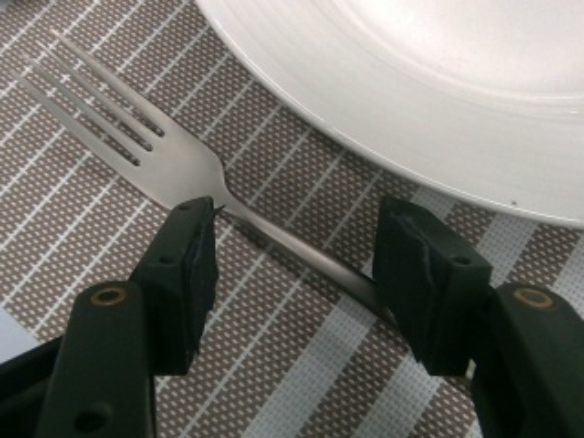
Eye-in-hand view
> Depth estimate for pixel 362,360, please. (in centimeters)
11.0
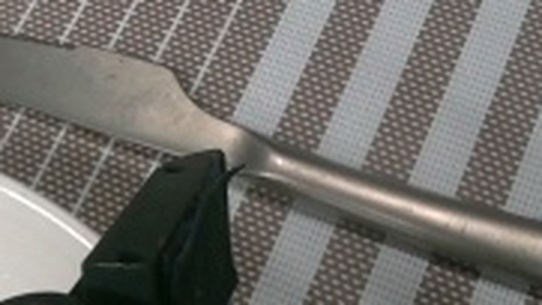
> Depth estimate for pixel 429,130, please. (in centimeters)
15.3
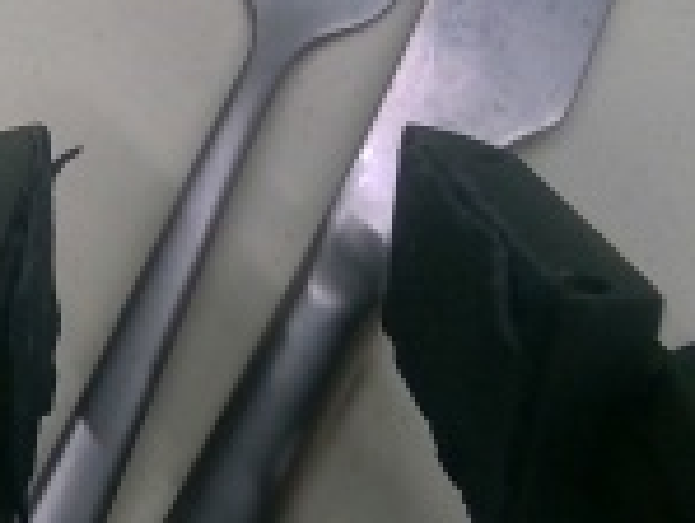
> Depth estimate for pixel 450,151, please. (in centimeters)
9.6
